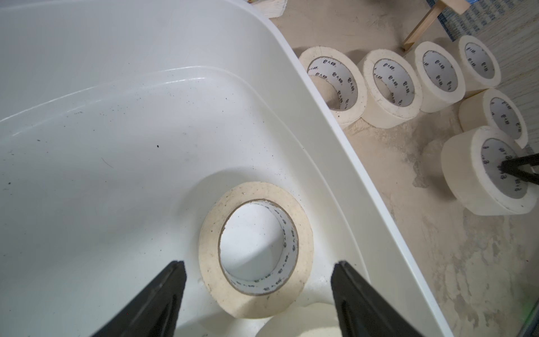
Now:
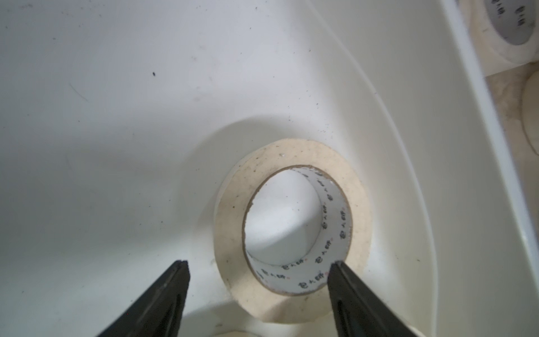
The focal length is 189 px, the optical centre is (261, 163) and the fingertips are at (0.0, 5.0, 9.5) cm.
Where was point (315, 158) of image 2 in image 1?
[267, 193]
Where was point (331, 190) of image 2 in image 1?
[283, 216]
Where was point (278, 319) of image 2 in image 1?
[247, 315]
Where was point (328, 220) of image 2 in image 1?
[286, 240]
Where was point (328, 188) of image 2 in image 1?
[281, 214]
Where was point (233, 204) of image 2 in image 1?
[211, 229]
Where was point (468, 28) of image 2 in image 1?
[367, 101]
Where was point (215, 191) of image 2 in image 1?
[200, 224]
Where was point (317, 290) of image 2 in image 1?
[276, 290]
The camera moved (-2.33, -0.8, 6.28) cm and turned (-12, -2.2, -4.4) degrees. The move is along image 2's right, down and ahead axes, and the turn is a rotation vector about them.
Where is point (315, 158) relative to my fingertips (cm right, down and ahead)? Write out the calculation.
Match in image 1: (267, 193)
Lens distortion: small
Without the rotation = (267, 193) rotated by (12, 2.2, 4.4) degrees = (273, 154)
Disparity in x = 273 - 315 = -42 px
Pixels from centre = 273 - 261 = 12 px
Depth = (focal length * move right - pixels from centre * move ahead) / disparity = (189 * (-2.33) - 12 * 6.28) / (-42) = (-440.37 - 75.36) / (-42) = -515.73 / (-42) = 12.3 cm
Right of the camera = (x - centre x) * depth / focal length = (315 - 261) * 12.3 / 189 = 3.5 cm
Down from the camera = (y - centre y) * depth / focal length = (158 - 163) * 12.3 / 189 = -0.3 cm
Offset = (right, down, depth) - fingertips = (3.5, -0.3, 12.3) - (0.0, 5.0, 9.5) = (3.5, -5.3, 2.8) cm
If I closed now, would that point be between the fingertips? no
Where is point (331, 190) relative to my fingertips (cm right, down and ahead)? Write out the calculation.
Match in image 1: (283, 216)
Lens distortion: small
Without the rotation = (283, 216) rotated by (12, 2.2, 4.4) degrees = (287, 177)
Disparity in x = 287 - 331 = -44 px
Pixels from centre = 287 - 261 = 26 px
Depth = (focal length * move right - pixels from centre * move ahead) / disparity = (189 * (-2.33) - 26 * 6.28) / (-44) = (-440.37 - 163.28) / (-44) = -603.65 / (-44) = 13.7 cm
Right of the camera: about 5.1 cm
Down from the camera: about 1.8 cm
Offset = (right, down, depth) - fingertips = (5.1, 1.8, 13.7) - (0.0, 5.0, 9.5) = (5.1, -3.2, 4.2) cm
If I closed now, would that point be between the fingertips? no
